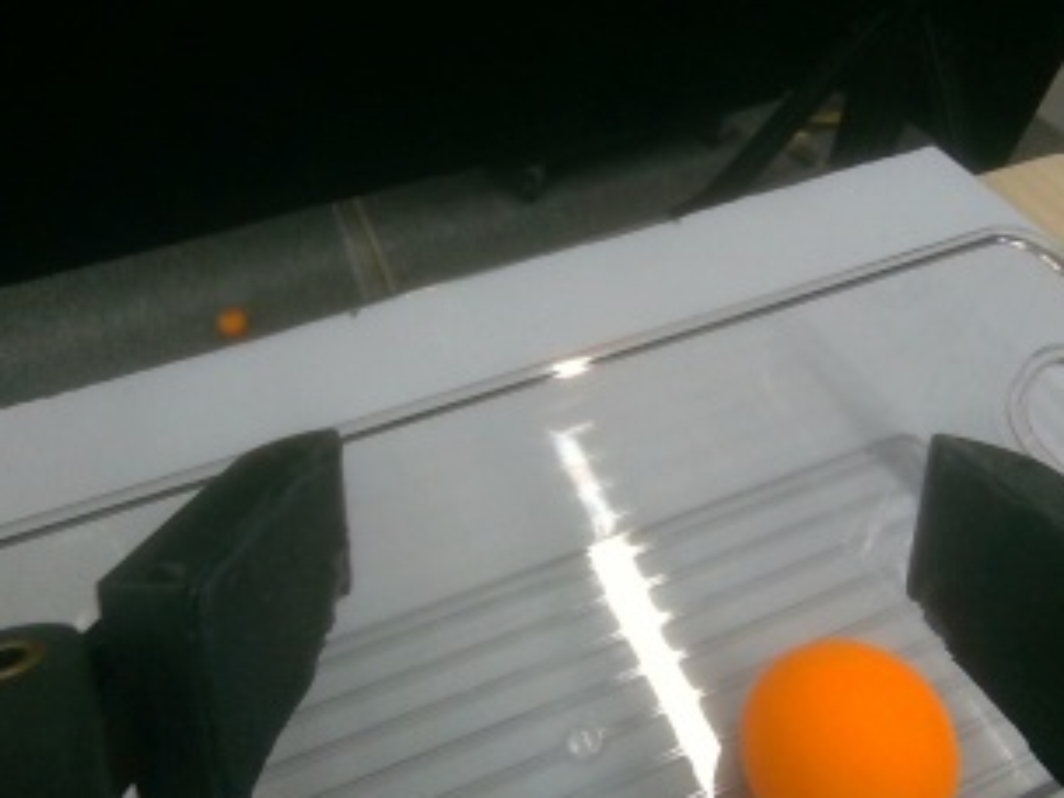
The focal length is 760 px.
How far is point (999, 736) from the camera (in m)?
0.169
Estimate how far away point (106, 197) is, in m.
1.002
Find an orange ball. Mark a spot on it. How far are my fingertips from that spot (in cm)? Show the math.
Where the fingertips would meet: at (622, 464), depth ≈ 11.2 cm
Orange ball: at (852, 736), depth ≈ 13.6 cm
Forward = object depth − fingertip depth = 13.6 − 11.2 = 2.4 cm
Right of the fingertips ≈ 4.3 cm
Down from the fingertips ≈ 5.1 cm
Distance = √(forward² + right² + down²) = √(2.4² + 4.3² + 5.1²) = 7.1 cm
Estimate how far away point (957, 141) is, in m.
1.174
